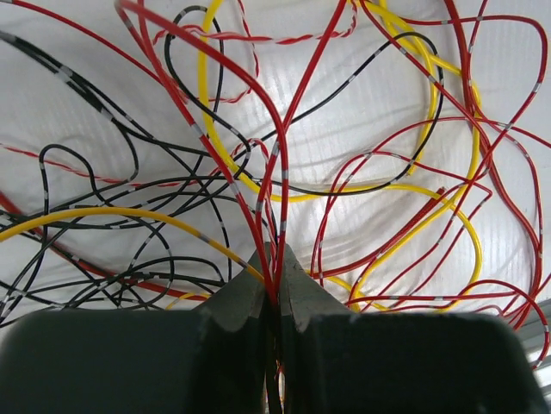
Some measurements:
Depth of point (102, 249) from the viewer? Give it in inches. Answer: It's 6.3 inches away.
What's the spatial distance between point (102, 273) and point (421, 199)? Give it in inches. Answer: ~6.6 inches
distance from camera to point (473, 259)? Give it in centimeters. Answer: 19.6 centimeters.
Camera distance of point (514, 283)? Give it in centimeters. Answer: Point (514, 283) sits about 20.8 centimeters away.
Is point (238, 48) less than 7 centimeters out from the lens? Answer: No
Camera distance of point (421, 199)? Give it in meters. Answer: Around 0.178 meters.
